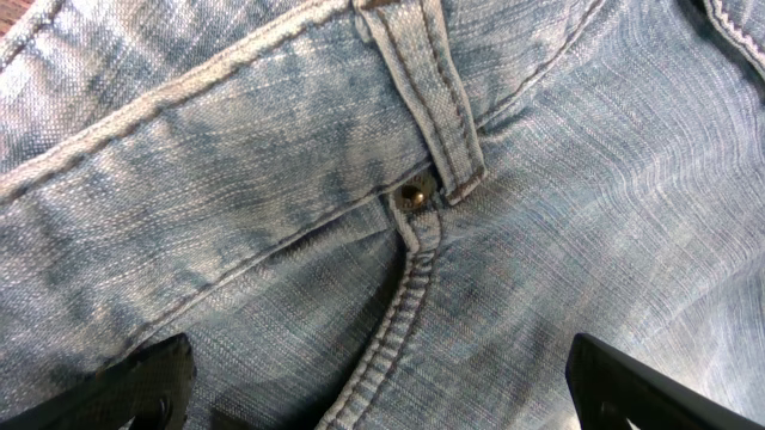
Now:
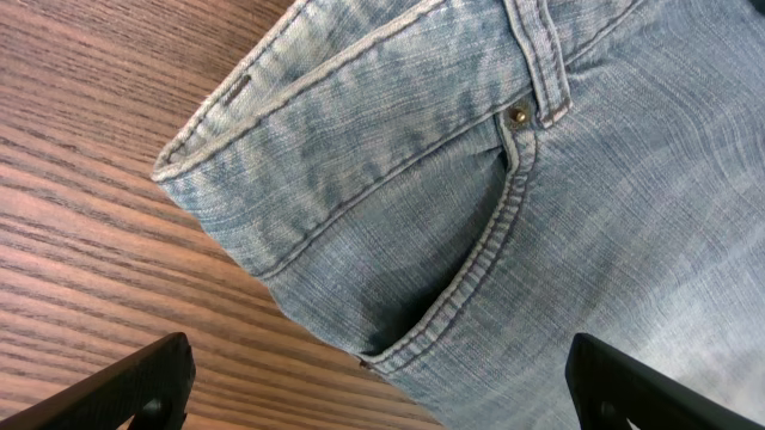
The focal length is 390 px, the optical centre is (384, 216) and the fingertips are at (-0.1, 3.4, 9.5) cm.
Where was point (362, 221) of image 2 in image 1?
[203, 329]
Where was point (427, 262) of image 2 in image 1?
[305, 368]
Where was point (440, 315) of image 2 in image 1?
out of view
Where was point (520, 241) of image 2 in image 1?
[429, 331]
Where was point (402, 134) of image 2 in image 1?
[234, 232]
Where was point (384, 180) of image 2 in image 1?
[215, 287]
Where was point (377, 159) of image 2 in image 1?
[196, 267]
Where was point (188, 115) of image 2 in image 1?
out of view
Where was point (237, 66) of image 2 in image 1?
out of view
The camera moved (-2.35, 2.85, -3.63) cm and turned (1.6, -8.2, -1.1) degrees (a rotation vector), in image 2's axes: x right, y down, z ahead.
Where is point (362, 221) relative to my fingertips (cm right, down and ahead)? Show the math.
In image 1: (203, 329)
Lens distortion: small
Without the rotation = (203, 329) rotated by (-1.6, 8.2, 1.1) degrees = (264, 332)
Disparity in y = 332 - 221 = 111 px
Pixels from centre = 332 - 216 = 116 px
Depth = (focal length * move down - pixels from centre * move ahead) / disparity = (390 * 2.85 - 116 * (-3.63)) / 111 = (1111.5 - (-421.08)) / 111 = 1532.58 / 111 = 13.8 cm
Right of the camera = (x - centre x) * depth / focal length = (362 - 384) * 13.8 / 390 = -0.8 cm
Down from the camera = (y - centre y) * depth / focal length = (221 - 216) * 13.8 / 390 = 0.2 cm
Offset = (right, down, depth) - fingertips = (-0.8, 0.2, 13.8) - (-0.1, 3.4, 9.5) = (-0.7, -3.2, 4.3) cm
Between the fingers? no
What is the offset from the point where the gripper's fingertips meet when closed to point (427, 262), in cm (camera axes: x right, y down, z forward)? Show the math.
In image 1: (305, 368)
Lens distortion: small
Without the rotation = (305, 368) rotated by (-1.6, 8.2, 1.1) degrees = (358, 377)
Disparity in y = 377 - 262 = 115 px
Pixels from centre = 377 - 216 = 161 px
Depth = (focal length * move down - pixels from centre * move ahead) / disparity = (390 * 2.85 - 161 * (-3.63)) / 115 = (1111.5 - (-584.43)) / 115 = 1695.93 / 115 = 14.7 cm
Right of the camera = (x - centre x) * depth / focal length = (427 - 384) * 14.7 / 390 = 1.6 cm
Down from the camera = (y - centre y) * depth / focal length = (262 - 216) * 14.7 / 390 = 1.7 cm
Offset = (right, down, depth) - fingertips = (1.6, 1.7, 14.7) - (-0.1, 3.4, 9.5) = (1.7, -1.7, 5.2) cm
Between the fingers? no
